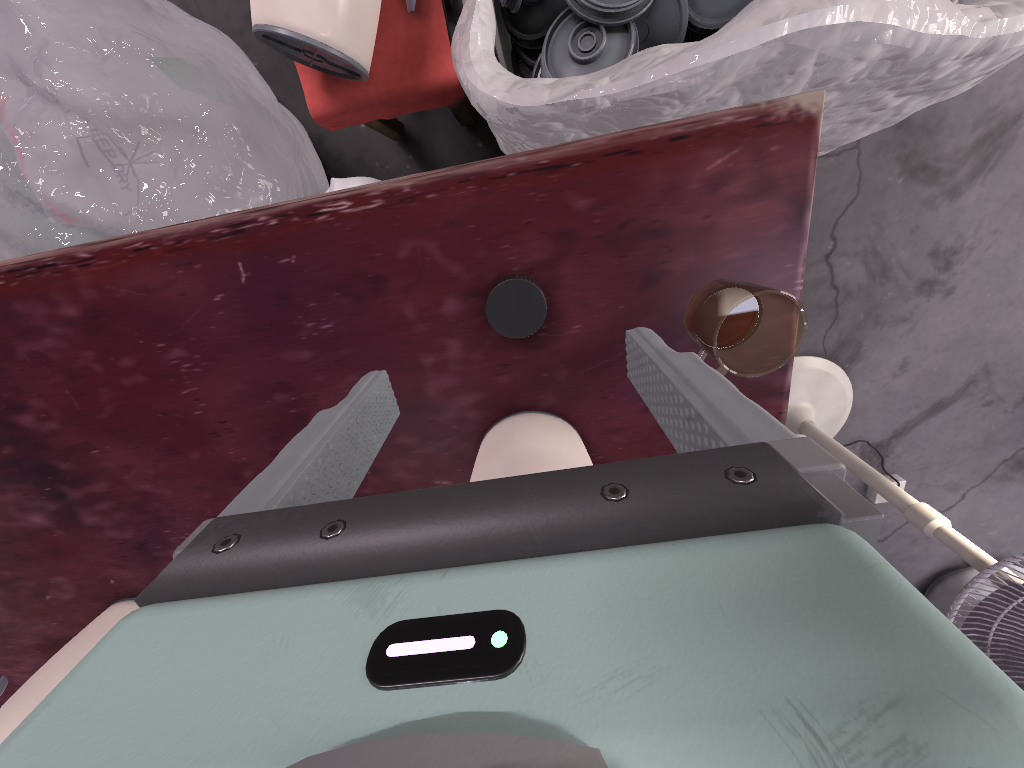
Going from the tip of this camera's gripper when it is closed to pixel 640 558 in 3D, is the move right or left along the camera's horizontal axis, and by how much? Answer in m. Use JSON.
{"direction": "right", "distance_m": 0.020}

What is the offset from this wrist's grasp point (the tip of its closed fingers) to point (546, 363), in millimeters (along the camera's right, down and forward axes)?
(39, -17, 239)

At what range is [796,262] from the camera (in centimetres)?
38.0

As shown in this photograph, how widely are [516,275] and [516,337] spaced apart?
59 mm

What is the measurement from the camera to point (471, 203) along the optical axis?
0.361m

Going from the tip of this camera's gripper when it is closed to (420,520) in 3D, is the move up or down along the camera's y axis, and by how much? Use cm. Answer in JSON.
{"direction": "down", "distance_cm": 2.9}

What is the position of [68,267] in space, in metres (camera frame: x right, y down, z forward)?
(-0.435, -0.114, 0.387)

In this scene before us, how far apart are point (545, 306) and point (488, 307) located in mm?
54

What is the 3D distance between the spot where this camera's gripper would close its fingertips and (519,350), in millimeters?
235

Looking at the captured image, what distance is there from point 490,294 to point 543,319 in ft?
0.182

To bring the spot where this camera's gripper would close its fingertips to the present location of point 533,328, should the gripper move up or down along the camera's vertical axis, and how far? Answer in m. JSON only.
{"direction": "up", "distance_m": 0.049}

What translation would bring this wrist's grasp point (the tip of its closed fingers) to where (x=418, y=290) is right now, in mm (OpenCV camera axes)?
(-91, -88, 208)

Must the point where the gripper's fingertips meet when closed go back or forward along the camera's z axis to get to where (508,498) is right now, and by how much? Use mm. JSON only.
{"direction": "back", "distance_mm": 115}

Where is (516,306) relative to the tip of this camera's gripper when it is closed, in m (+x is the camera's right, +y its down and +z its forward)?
(0.006, -0.068, 0.188)

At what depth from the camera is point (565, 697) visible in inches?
1.58

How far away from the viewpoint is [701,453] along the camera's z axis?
2.85 inches

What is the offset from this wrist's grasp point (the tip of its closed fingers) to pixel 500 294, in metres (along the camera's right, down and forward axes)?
(-0.009, -0.079, 0.183)

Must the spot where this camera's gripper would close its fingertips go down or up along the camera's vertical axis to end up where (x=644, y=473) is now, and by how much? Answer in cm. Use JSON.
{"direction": "down", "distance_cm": 2.1}

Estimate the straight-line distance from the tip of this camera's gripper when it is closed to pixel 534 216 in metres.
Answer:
0.235

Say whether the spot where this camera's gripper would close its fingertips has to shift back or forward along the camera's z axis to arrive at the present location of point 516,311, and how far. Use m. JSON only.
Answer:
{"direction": "forward", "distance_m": 0.190}
